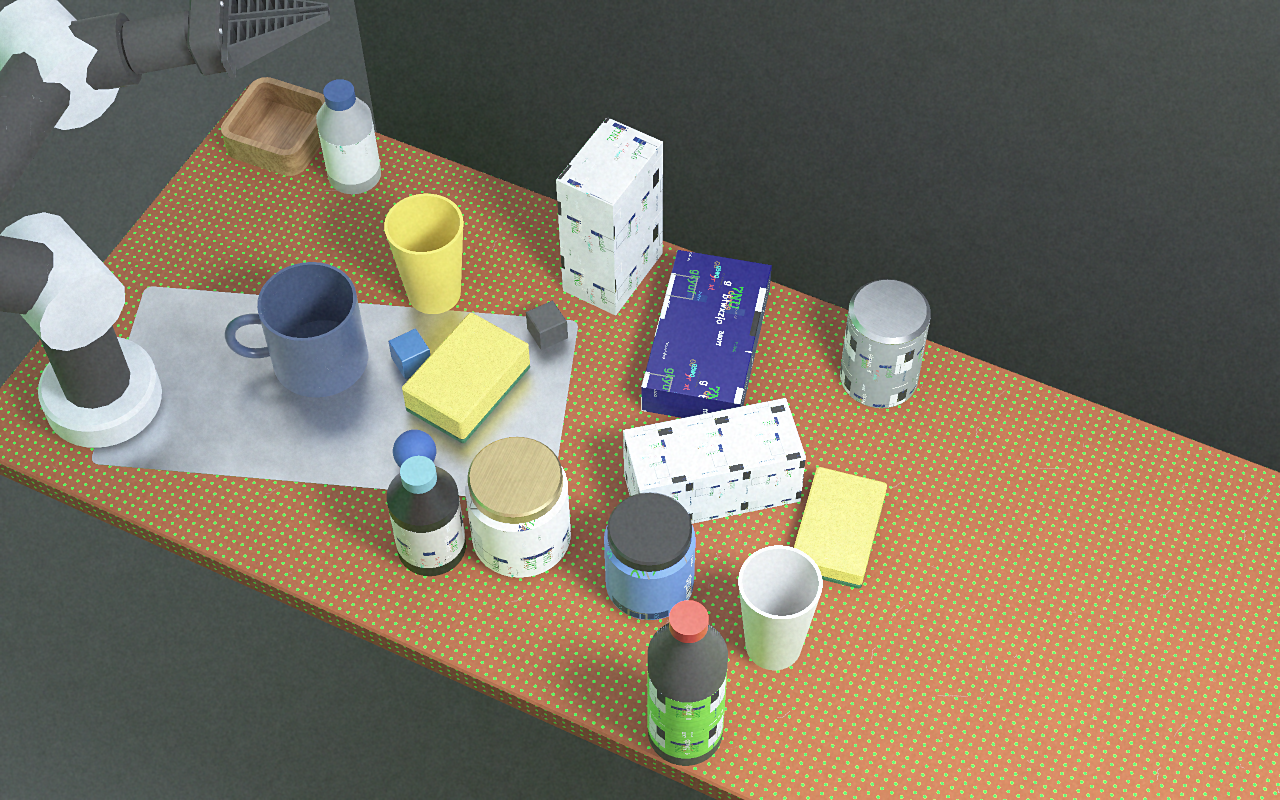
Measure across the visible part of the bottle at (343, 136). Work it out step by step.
True size ≈ 5.2 cm
Opposite edges: (321, 141), (373, 131)
Size in the image = √((373 - 321)² + (141 - 131)²) = 53 px
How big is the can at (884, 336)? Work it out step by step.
True size ≈ 12.3 cm
Opposite edges: (871, 406), (895, 280)
Size in the image = √((895 - 871)² + (406 - 280)²) = 128 px
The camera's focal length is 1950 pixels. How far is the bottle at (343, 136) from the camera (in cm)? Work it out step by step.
Distance from the camera = focal length × true size / size in the image = 1950 × 5.2 / 53 = 191.3 cm
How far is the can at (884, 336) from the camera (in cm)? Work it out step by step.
Distance from the camera = focal length × true size / size in the image = 1950 × 12.3 / 128 = 187.4 cm
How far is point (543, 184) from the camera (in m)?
2.359
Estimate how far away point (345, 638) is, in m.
2.620
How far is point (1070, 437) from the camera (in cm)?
181.8
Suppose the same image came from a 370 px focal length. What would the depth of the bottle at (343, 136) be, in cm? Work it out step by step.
Distance from the camera = focal length × true size / size in the image = 370 × 5.2 / 53 = 36.3 cm
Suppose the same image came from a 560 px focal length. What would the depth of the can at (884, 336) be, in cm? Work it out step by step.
Distance from the camera = focal length × true size / size in the image = 560 × 12.3 / 128 = 53.8 cm
